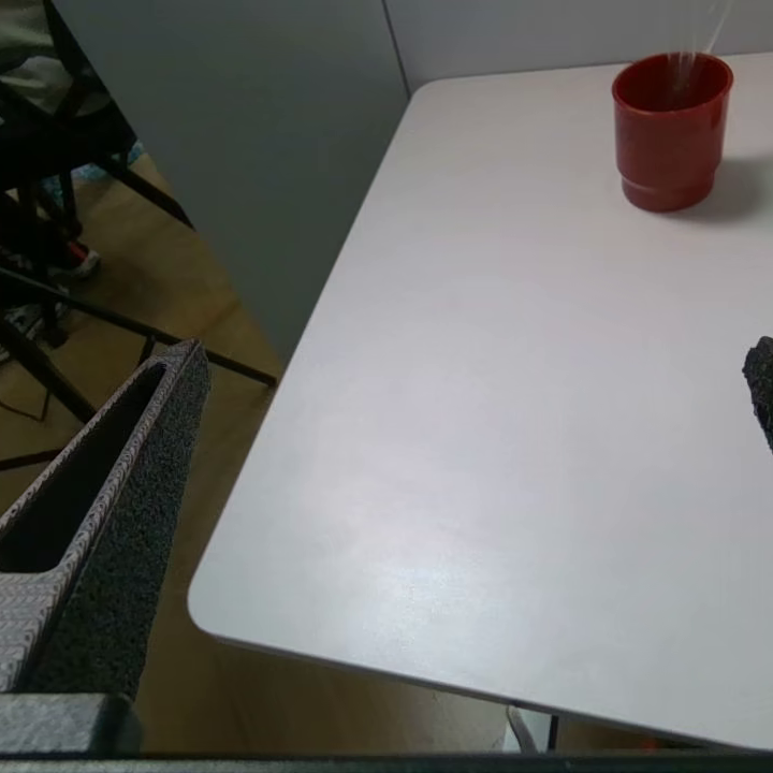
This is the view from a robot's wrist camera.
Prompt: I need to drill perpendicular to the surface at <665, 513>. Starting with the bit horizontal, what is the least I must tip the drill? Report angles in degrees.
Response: 90 degrees.

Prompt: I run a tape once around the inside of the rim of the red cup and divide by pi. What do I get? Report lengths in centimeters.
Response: 7.3 centimetres.

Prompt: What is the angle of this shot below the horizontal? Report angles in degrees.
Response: 50 degrees.

